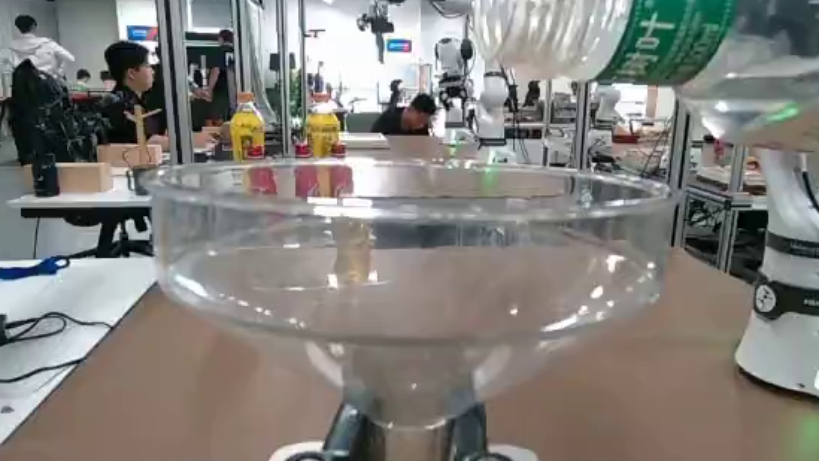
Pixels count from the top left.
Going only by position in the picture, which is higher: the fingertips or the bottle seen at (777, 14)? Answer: the bottle seen at (777, 14)
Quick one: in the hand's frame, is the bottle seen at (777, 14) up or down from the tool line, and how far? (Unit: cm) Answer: 13 cm up
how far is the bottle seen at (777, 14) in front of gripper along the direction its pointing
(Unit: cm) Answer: 9 cm
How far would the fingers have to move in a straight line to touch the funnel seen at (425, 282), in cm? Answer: 7 cm
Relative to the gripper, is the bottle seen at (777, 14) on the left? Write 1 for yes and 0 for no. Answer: 0
